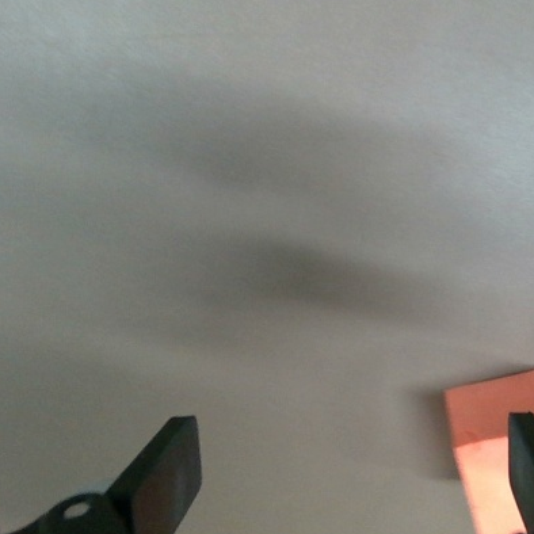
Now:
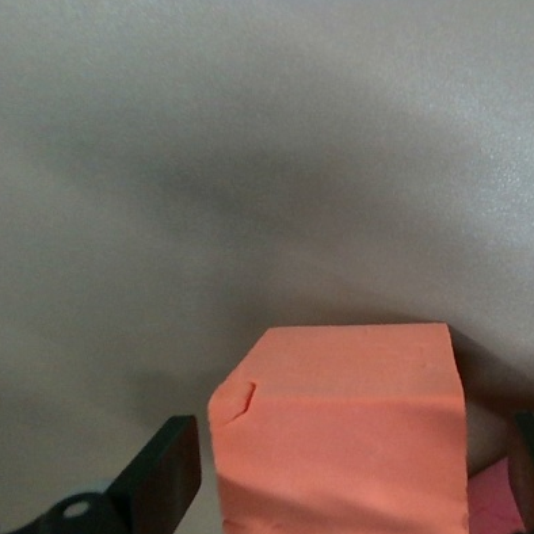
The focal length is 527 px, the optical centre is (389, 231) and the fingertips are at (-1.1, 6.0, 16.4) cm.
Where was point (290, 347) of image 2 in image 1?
[467, 402]
